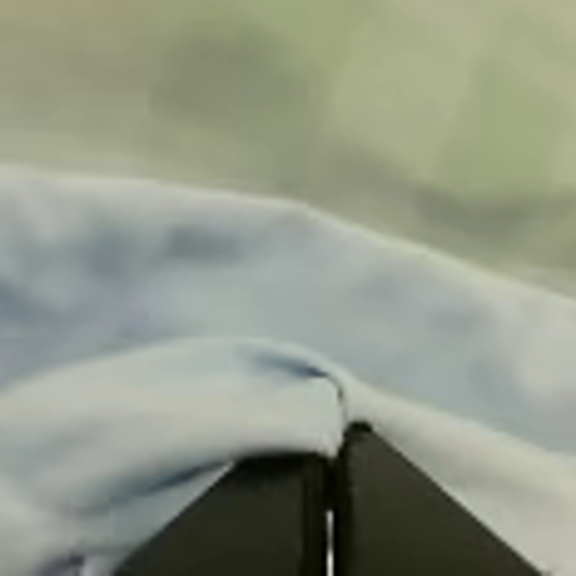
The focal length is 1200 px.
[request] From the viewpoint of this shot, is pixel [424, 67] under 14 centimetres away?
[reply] no
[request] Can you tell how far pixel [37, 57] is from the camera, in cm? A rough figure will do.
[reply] 21 centimetres, roughly.
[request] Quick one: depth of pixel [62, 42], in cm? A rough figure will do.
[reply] Estimated at 21 centimetres.
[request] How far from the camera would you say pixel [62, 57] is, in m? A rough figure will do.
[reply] Depth: 0.21 metres.
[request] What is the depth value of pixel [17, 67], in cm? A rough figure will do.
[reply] 21 centimetres, roughly.
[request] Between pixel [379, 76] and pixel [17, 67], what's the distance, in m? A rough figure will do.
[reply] Estimated: 0.08 metres.
